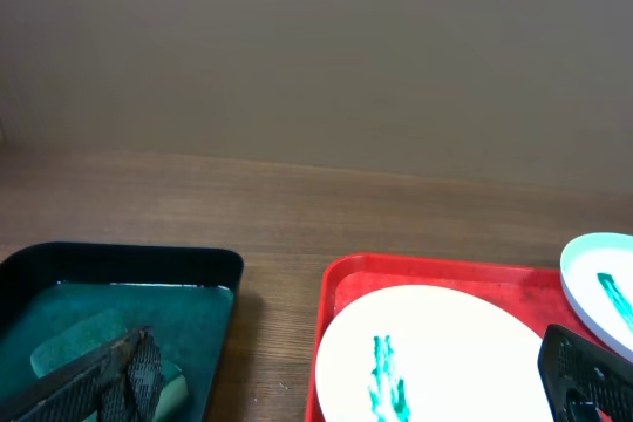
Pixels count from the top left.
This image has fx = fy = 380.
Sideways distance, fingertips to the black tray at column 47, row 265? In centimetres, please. 25.8 centimetres to the left
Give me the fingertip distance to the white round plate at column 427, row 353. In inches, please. Roughly 9.0 inches
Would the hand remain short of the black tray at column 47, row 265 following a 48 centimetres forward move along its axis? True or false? False
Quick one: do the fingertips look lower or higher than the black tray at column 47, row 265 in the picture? Lower
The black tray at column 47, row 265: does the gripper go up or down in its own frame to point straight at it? Down
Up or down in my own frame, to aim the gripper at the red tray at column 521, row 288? Down
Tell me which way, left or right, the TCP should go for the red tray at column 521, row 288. Right
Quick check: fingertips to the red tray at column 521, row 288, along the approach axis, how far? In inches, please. Roughly 9.6 inches
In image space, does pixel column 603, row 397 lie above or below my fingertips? Below
